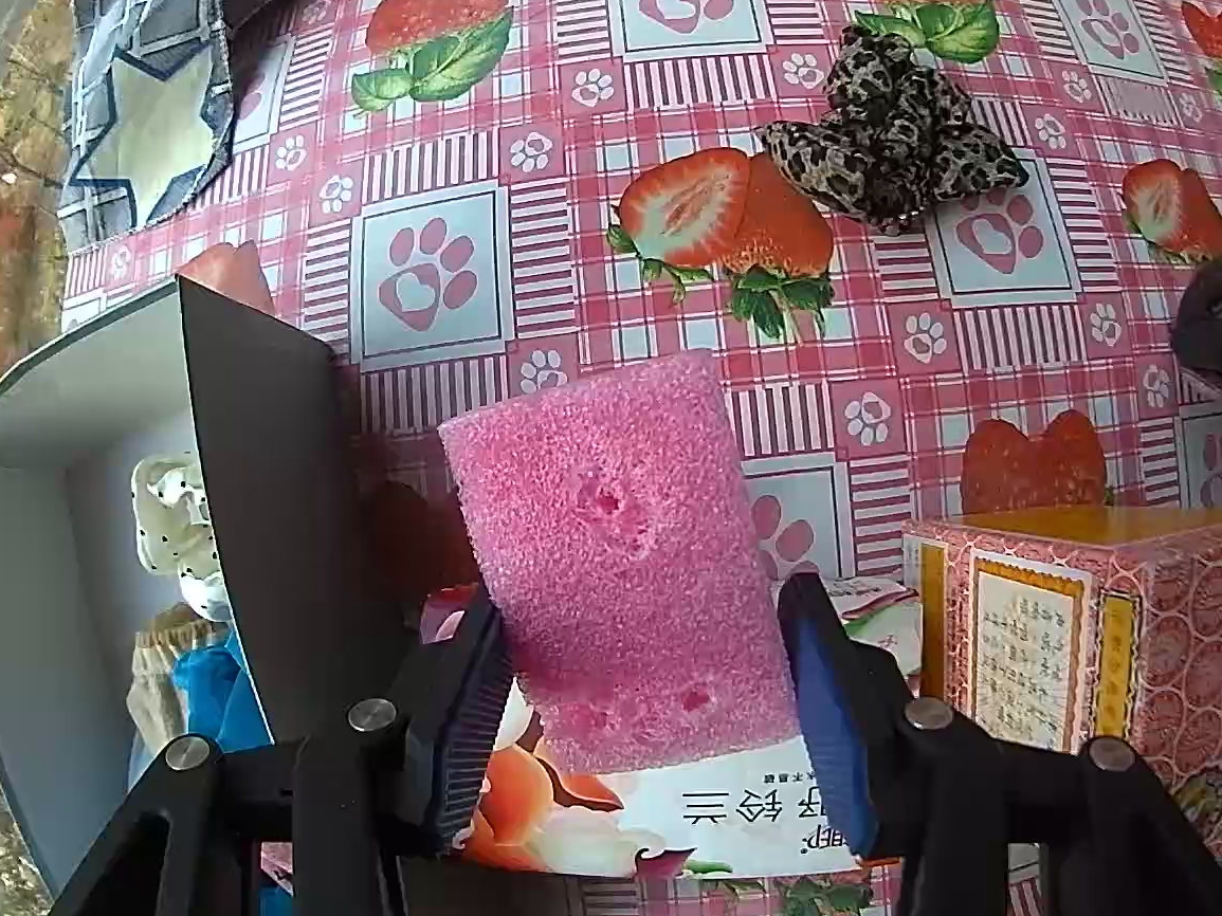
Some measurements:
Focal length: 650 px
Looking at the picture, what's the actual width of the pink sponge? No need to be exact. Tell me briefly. That'd be about 0.05 m.
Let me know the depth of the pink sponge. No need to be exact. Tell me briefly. 0.11 m, roughly.
